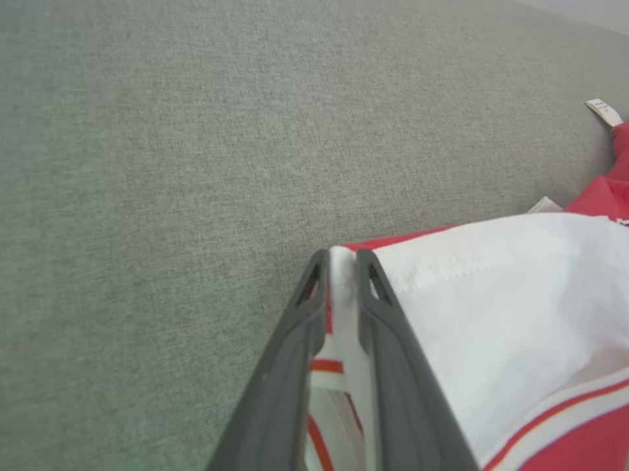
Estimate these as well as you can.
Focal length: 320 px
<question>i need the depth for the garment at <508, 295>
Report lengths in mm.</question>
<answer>96 millimeters, roughly.</answer>
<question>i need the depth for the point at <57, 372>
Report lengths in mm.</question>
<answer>97 millimeters, roughly.</answer>
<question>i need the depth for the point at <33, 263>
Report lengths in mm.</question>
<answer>104 millimeters, roughly.</answer>
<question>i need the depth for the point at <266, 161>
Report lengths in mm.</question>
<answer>134 millimeters, roughly.</answer>
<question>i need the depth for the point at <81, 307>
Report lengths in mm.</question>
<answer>103 millimeters, roughly.</answer>
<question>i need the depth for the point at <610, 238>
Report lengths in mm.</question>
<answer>102 millimeters, roughly.</answer>
